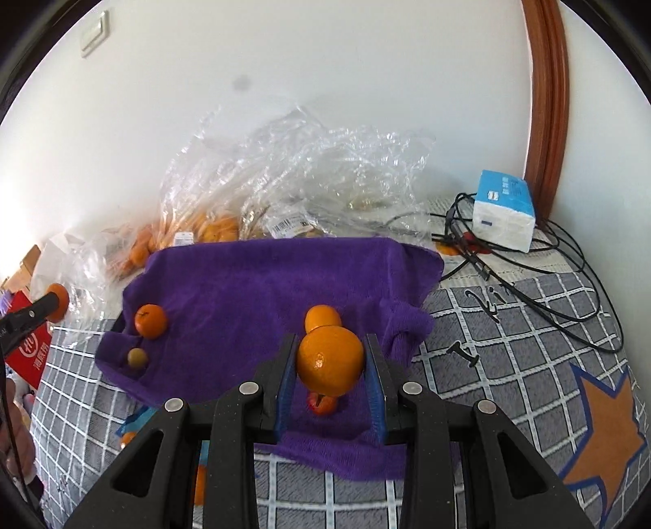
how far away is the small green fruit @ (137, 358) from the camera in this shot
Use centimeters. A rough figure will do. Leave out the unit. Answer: 20
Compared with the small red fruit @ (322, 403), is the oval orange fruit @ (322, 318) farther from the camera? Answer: yep
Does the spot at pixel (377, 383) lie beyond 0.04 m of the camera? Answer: yep
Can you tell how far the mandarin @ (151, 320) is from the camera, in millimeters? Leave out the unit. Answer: 224
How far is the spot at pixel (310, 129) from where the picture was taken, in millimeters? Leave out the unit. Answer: 310
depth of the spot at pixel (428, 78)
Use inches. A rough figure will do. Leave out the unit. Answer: 11
